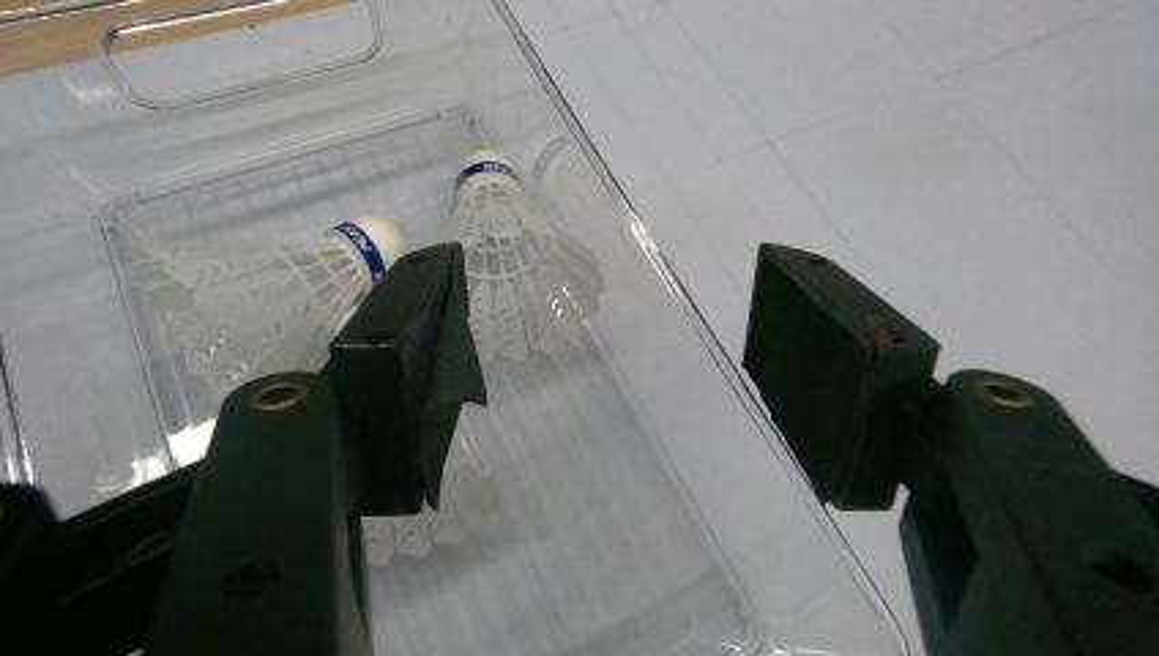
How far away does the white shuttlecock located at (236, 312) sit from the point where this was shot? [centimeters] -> 15.7
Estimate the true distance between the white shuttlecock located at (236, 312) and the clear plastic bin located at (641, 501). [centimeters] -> 14.1
